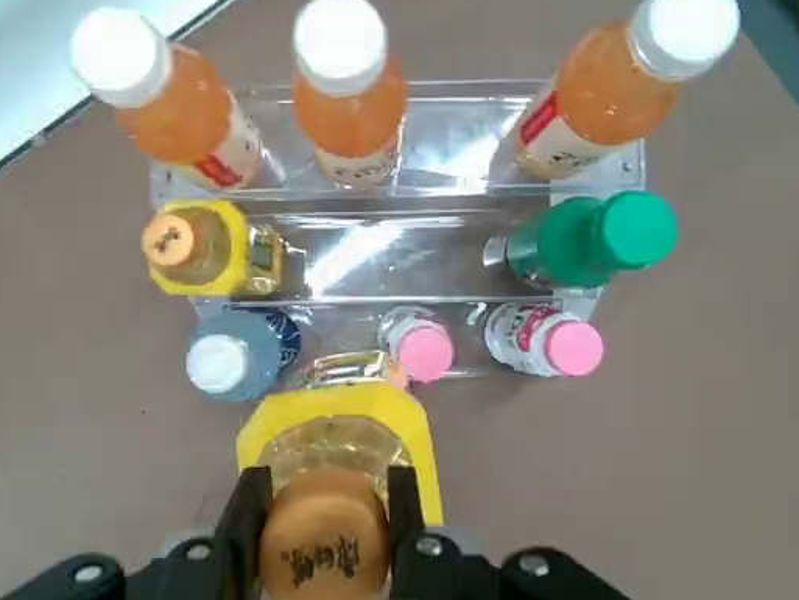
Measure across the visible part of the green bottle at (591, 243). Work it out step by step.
True span ≈ 6.0 cm
Edge pixels: (587, 197), (596, 285)
Apparent span = √((596 - 587)² + (285 - 197)²) = 88 px
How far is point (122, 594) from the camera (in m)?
0.10
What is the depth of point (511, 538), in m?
0.62
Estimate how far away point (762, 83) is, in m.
0.64
